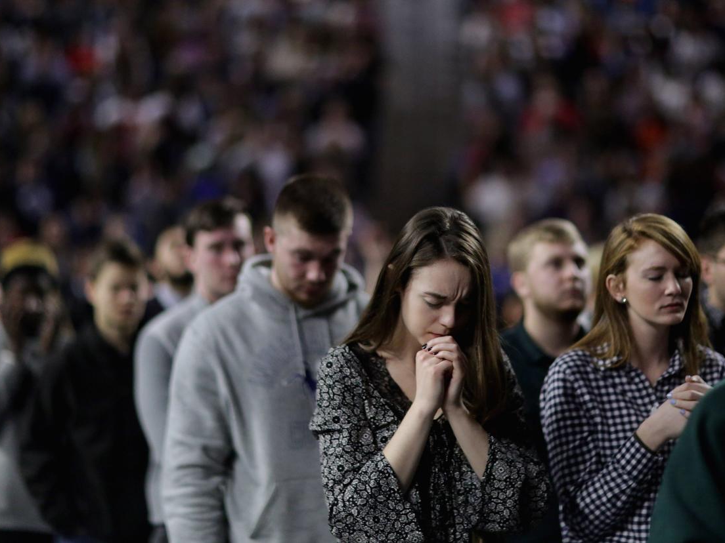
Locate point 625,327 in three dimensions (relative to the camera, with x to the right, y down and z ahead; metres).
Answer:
(0.70, 0.15, 5.72)

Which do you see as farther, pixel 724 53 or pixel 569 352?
pixel 724 53

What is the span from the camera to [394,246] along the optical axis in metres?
5.25

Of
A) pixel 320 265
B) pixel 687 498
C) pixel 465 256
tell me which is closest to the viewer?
pixel 687 498

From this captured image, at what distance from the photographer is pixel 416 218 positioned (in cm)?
520

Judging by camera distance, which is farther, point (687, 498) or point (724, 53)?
point (724, 53)

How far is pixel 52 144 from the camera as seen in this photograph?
24.6 metres

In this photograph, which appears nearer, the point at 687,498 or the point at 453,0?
the point at 687,498

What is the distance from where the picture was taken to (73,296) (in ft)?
63.7

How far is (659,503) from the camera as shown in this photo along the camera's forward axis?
395 centimetres

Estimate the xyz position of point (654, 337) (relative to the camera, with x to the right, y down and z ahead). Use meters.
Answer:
(0.78, 0.18, 5.70)

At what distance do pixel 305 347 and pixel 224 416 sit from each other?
0.38 meters

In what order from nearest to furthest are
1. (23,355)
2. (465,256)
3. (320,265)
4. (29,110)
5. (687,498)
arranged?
1. (687,498)
2. (465,256)
3. (320,265)
4. (23,355)
5. (29,110)

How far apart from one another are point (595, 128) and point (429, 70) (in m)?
3.72

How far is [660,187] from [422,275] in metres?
15.6

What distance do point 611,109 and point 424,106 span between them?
10.5ft

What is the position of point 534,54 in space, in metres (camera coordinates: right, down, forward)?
(1.94, -2.46, 24.15)

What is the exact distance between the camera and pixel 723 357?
5990 mm

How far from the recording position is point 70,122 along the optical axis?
2534 centimetres

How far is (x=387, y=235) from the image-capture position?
2205cm

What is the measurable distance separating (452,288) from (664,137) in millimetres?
17598

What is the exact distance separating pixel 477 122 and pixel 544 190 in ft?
7.30

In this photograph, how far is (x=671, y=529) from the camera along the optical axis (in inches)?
151
